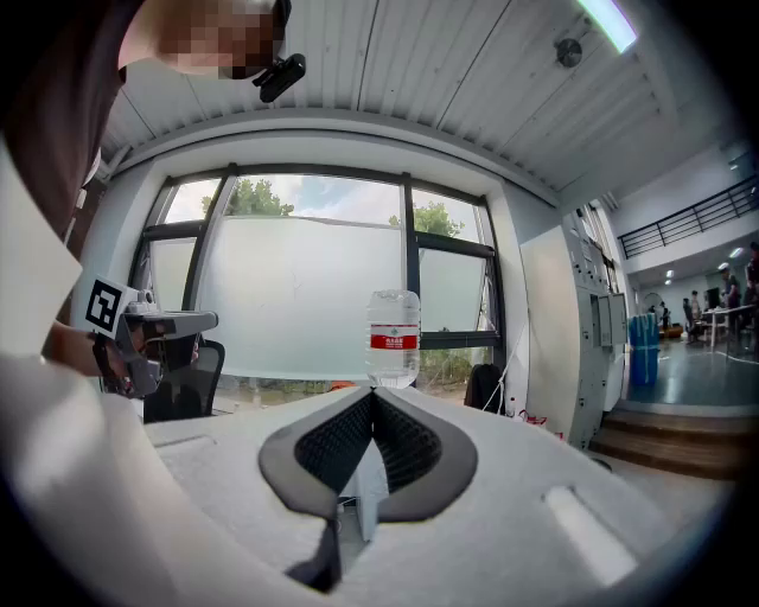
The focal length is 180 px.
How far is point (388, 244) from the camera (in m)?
1.41
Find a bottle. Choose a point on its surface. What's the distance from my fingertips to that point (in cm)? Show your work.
Where the fingertips would meet: pixel (366, 384), depth ~ 10.7 cm
Bottle: pixel (394, 311), depth ~ 71.8 cm
Ahead = object depth - fingertip depth = 71.8 - 10.7 = 61.1 cm
Right of the fingertips ~ 7.4 cm
Down from the fingertips ~ -0.8 cm
Total distance = sqrt(ahead**2 + right**2 + down**2) = sqrt(61.1**2 + 7.4**2 + (-0.8)**2) = 61.6 cm
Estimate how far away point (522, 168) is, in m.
1.39
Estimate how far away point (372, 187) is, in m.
1.48
